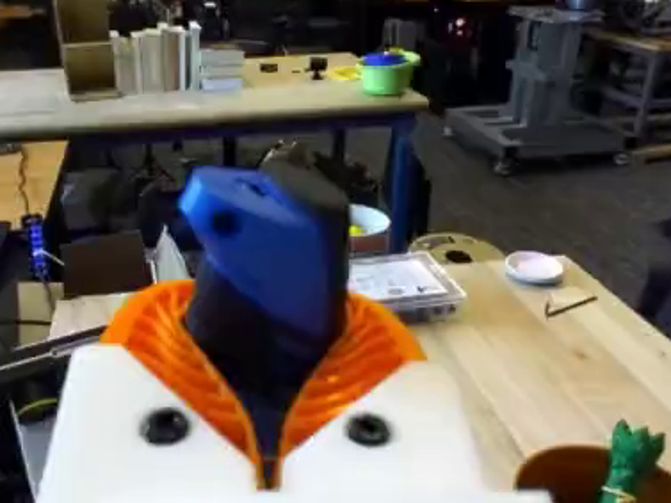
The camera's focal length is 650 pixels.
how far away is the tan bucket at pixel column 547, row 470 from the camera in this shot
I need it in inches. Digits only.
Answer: 21.5
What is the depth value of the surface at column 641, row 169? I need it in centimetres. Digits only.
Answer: 367.6
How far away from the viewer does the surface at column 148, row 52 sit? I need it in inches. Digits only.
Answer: 77.2
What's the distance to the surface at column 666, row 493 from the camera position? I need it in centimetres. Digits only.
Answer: 52.6
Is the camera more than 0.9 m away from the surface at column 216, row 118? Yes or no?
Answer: Yes
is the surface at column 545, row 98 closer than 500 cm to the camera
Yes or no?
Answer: Yes
